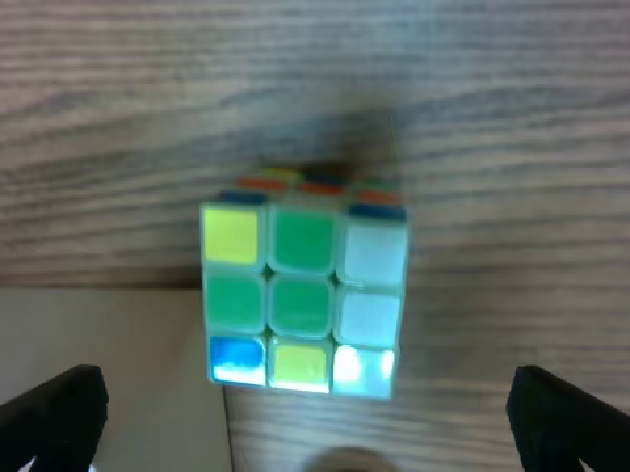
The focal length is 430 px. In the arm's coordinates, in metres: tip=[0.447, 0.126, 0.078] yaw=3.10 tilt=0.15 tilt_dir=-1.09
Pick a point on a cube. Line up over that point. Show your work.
Cube: at (364, 366)
Going straight down, the gripper lands at: (308, 329)
Error right in the picture ≈ 0.016 m
Error up in the picture ≈ -0.011 m
Picture right, in the arm's axes = (cos(yaw), sin(yaw)) = (cos(3.10), sin(3.10)) = (-0.999, 0.042)
Picture up, in the arm's axes = (-sin(yaw), cos(yaw)) = (-0.042, -0.999)
Move = error right · picture right + error up · picture up = 0.016 · (-0.999, 0.042) + (-0.011) · (-0.042, -0.999) = (-0.016, 0.012) m
New position = tip + move = (0.447, 0.126) + (-0.016, 0.012) = (0.431, 0.138) m
Distance to move = √((-0.016)² + 0.012²) = 0.02000 m
Lined up before moving (within 0.02 m)? 0.02000 ≥ 0.02, so no
